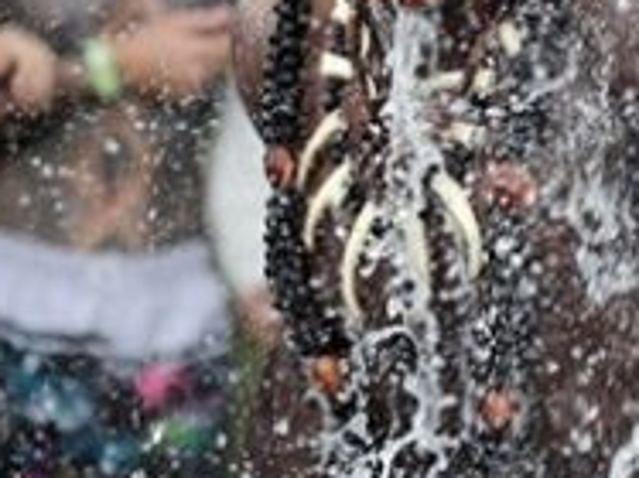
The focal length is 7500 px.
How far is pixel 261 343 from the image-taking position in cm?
1189

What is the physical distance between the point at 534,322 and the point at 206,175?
499 cm

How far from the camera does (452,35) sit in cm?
678

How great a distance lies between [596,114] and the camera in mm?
6629

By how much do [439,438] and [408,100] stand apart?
0.31 meters

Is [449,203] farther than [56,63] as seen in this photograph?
No

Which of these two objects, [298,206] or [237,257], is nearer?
[298,206]

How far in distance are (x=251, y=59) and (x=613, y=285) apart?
2.86ft

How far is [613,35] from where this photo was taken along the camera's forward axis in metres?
6.56

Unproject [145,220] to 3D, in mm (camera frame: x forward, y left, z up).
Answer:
(11638, 271, 29)

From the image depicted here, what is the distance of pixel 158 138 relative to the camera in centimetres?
1158

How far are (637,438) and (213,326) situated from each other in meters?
5.02

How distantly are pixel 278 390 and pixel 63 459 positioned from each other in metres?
4.22

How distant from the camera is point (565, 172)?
6.64 meters

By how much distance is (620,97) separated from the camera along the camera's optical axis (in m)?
6.57

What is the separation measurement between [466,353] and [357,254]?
181mm

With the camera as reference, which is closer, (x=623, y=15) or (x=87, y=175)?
(x=623, y=15)

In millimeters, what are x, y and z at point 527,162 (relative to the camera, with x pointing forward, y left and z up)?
(6655, -185, 68)

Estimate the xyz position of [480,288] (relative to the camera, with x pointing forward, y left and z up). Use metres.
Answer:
(6.74, -0.14, -0.04)

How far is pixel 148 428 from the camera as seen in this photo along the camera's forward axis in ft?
38.2

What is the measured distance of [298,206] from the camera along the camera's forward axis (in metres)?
7.06
